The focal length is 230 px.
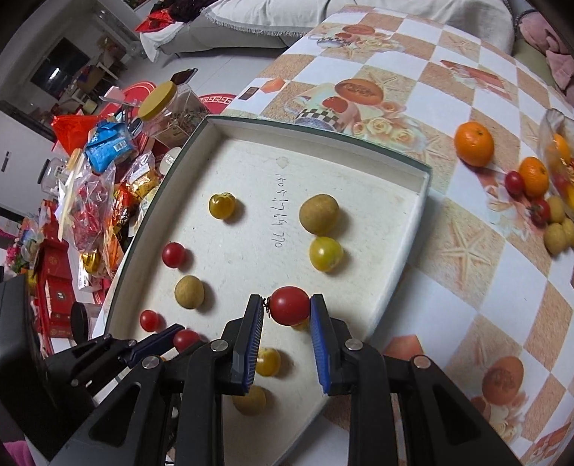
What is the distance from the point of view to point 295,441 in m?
0.103

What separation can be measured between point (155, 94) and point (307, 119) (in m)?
0.405

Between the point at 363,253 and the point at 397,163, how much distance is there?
0.068m

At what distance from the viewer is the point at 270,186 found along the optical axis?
0.191 m

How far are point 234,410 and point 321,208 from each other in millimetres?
174

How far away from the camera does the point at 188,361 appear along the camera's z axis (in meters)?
0.067

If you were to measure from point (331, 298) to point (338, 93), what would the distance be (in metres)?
0.202

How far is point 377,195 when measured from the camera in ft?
0.534

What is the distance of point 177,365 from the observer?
0.068m

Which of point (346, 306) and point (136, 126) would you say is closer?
point (346, 306)

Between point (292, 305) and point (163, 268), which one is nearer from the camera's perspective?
point (292, 305)

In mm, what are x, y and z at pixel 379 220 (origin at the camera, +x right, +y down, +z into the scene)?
(67, -9, 157)

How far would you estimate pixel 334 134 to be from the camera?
0.153 m

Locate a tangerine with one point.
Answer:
(474, 143)

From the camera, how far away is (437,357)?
117mm

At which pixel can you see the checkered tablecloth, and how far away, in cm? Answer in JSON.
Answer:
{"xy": [459, 296], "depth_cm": 12.5}

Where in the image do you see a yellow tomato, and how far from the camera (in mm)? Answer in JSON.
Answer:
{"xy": [325, 253], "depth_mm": 142}

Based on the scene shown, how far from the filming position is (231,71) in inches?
48.48

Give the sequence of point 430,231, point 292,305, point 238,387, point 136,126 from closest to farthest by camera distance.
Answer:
point 238,387
point 292,305
point 430,231
point 136,126

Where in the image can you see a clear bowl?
(563, 139)

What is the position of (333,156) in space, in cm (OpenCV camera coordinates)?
(3.7, -6.2, 17.6)
